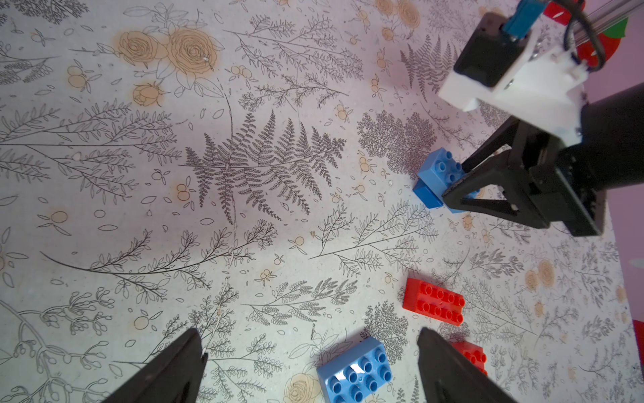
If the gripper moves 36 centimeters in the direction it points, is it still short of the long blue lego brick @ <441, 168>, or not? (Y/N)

N

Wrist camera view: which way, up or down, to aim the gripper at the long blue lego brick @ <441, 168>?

up

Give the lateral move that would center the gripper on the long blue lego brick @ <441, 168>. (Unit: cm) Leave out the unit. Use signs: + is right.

13.0

